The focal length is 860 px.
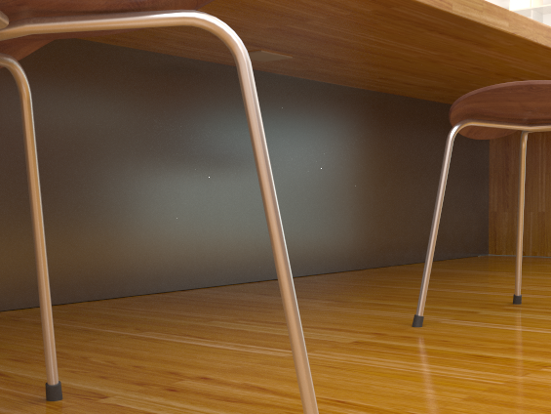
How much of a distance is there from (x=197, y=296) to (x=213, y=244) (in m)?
0.23

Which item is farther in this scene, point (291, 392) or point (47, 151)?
point (47, 151)

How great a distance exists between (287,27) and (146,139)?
46 cm

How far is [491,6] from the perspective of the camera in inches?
68.1

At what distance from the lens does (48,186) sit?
1786 millimetres

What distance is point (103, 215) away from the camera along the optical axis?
1896mm

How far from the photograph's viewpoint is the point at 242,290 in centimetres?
208

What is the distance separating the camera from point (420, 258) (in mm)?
2953

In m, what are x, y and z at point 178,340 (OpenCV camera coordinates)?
(-0.15, 0.21, 1.34)

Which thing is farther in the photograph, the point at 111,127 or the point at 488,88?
the point at 111,127

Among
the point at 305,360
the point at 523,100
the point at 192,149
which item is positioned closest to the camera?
the point at 305,360

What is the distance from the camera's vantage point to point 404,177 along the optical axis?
9.41 feet

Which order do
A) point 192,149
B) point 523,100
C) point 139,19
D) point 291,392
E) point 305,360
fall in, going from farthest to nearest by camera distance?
1. point 192,149
2. point 523,100
3. point 291,392
4. point 305,360
5. point 139,19

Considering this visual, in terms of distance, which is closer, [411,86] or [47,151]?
[47,151]

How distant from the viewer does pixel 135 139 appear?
6.45 feet

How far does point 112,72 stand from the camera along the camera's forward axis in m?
1.92

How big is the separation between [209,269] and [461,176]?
53.7 inches

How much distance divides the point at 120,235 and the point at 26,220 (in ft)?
0.80

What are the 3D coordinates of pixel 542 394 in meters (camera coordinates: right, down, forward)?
(0.30, 0.21, 0.95)

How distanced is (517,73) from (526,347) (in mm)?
1279

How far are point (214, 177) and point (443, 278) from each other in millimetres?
698

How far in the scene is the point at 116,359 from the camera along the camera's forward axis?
1176 millimetres

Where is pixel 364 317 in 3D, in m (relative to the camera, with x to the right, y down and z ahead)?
(0.16, 0.20, 1.58)
